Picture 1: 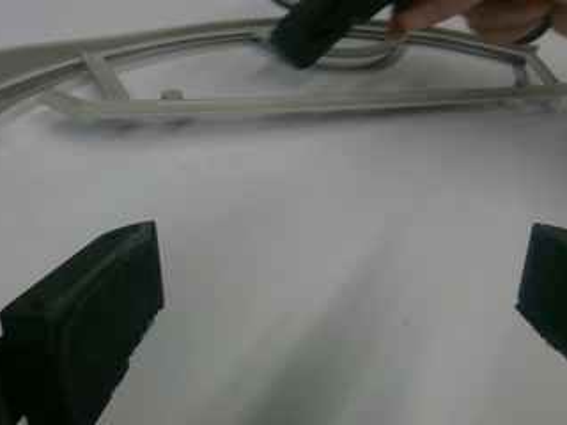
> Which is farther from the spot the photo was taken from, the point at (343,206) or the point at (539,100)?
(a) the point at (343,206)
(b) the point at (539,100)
(b)
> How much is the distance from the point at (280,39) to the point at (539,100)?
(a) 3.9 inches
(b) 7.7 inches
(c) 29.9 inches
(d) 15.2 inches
(b)
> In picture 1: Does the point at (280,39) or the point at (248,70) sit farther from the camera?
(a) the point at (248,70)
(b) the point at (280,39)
(a)
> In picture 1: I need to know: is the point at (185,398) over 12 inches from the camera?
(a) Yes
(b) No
(b)
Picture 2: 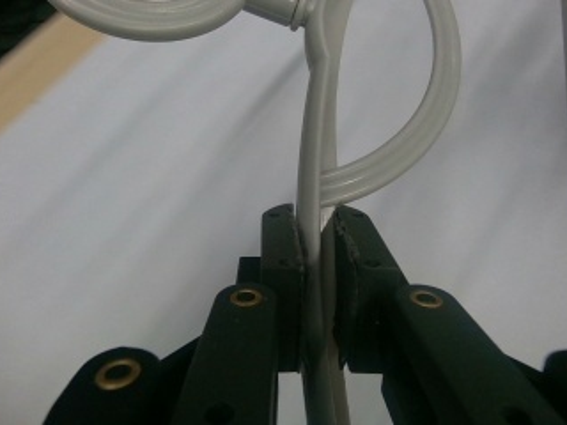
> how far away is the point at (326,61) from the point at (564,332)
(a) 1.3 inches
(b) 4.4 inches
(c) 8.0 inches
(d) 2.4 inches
(c)
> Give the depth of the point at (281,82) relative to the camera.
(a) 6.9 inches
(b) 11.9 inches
(b)
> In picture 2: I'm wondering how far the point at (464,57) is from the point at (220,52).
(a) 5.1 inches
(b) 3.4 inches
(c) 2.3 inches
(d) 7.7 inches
(d)
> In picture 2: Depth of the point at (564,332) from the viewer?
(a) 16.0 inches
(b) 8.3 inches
(b)
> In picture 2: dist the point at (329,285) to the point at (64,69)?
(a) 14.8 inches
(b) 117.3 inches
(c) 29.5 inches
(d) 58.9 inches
(a)
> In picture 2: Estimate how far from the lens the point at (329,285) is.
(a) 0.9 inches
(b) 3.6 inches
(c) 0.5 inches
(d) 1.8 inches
(b)
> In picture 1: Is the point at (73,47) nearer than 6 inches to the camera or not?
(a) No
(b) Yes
(a)
